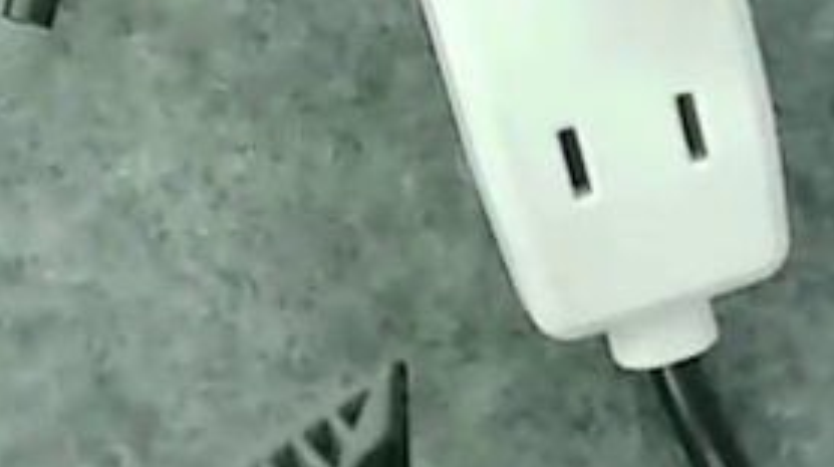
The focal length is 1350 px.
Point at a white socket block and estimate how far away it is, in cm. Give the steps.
Pixel: (597, 70)
Edge pixels: (460, 132), (759, 52)
Span in the image = √((759 − 460)² + (132 − 52)²) = 310 px
True span ≈ 3.0 cm
Distance = focal length × true span / span in the image = 1350 × 3.0 / 310 = 13.1 cm
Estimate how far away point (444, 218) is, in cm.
15.0
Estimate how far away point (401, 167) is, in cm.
14.9
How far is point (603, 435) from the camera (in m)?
0.153
